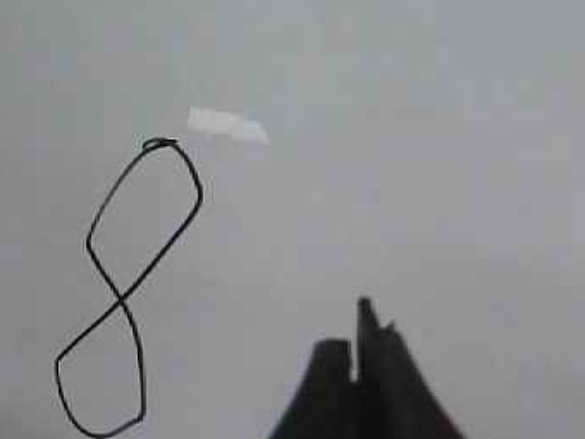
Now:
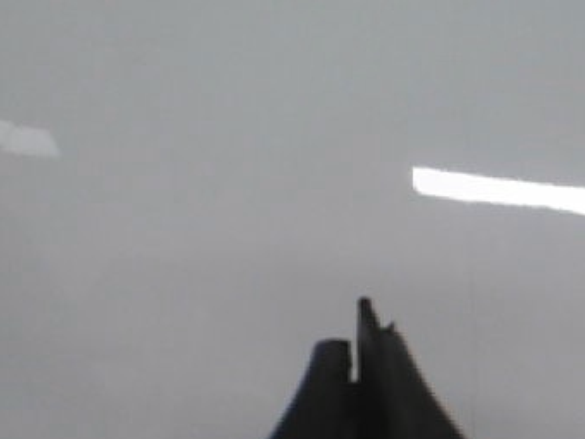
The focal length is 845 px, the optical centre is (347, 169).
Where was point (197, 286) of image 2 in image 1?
[451, 344]
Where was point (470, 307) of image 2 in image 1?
out of view
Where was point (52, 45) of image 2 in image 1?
[331, 113]
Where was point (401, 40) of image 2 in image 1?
out of view
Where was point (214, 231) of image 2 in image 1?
[470, 295]
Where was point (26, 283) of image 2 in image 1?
[299, 323]
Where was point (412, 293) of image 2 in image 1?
out of view
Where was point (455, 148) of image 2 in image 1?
out of view
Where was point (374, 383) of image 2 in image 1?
on the gripper
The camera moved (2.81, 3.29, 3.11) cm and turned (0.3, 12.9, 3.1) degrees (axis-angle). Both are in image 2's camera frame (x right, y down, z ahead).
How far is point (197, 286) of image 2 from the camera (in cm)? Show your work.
Same point in image 1: (451, 344)
Lens distortion: small
Corrected for the turn = (451, 344) rotated by (-0.3, -12.9, -3.1) degrees = (269, 347)
Parallax in x = 269 - 197 = 72 px
Pixels from centre = 269 - 347 = -78 px
Depth = (focal length * move right - pixels from centre * move ahead) / parallax = (845 * 2.81 - (-78) * 3.11) / 72 = (2374.45 - (-242.58)) / 72 = 2617.03 / 72 = 36.3 cm
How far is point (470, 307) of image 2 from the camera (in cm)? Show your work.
Same point in image 1: out of view, so can't triangulate
Estimated depth ~ 34.2 cm
